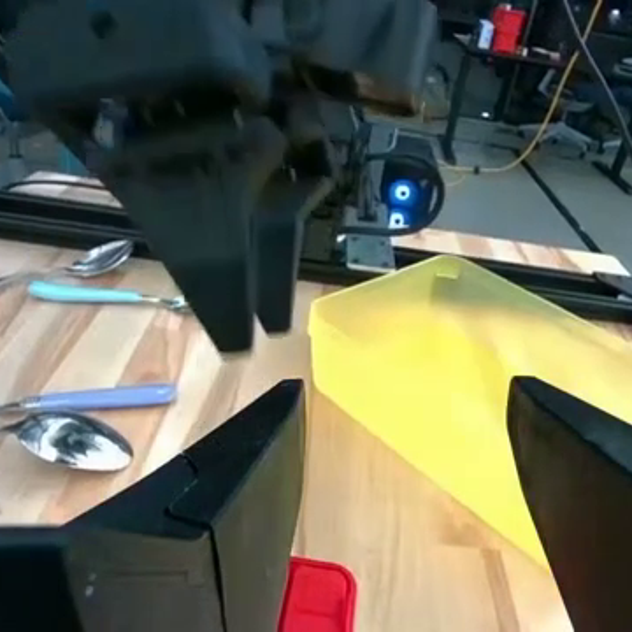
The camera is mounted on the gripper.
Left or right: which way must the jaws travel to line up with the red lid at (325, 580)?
left
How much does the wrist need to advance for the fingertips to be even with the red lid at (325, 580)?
roughly 7.2 centimeters
